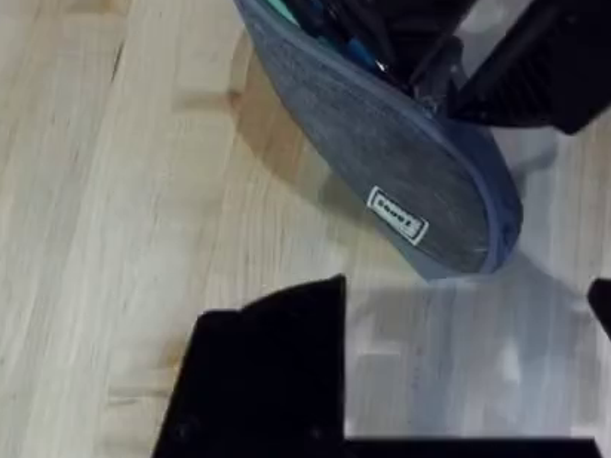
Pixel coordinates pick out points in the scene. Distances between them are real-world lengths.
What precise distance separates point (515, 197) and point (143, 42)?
0.269 m

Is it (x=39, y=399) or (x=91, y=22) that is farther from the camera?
(x=91, y=22)

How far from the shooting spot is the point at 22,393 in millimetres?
344

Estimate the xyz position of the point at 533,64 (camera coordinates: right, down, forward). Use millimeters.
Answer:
(82, -59, 191)

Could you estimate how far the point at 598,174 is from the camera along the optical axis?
328 millimetres

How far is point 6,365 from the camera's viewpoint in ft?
1.145

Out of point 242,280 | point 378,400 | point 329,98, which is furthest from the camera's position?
point 242,280

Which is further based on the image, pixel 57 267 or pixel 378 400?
pixel 57 267

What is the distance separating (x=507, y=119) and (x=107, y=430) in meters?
0.287

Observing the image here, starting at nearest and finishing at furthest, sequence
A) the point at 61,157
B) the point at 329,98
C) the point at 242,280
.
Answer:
the point at 329,98 → the point at 242,280 → the point at 61,157

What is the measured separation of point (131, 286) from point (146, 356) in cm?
4.5

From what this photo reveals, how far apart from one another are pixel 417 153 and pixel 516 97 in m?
0.063

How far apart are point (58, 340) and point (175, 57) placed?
0.200m

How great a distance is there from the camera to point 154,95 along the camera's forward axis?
0.376 meters

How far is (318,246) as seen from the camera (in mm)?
340

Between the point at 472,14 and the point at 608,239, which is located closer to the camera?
the point at 608,239

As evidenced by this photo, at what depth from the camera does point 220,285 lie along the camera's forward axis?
0.343 m

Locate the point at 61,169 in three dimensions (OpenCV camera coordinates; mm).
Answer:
(-160, -39, 373)

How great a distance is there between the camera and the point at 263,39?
0.297 m

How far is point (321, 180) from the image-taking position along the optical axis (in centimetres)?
34.9

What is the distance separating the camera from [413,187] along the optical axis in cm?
27.7

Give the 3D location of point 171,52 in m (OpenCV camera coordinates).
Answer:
(-0.091, -0.120, 0.381)

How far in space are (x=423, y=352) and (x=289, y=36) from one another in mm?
192
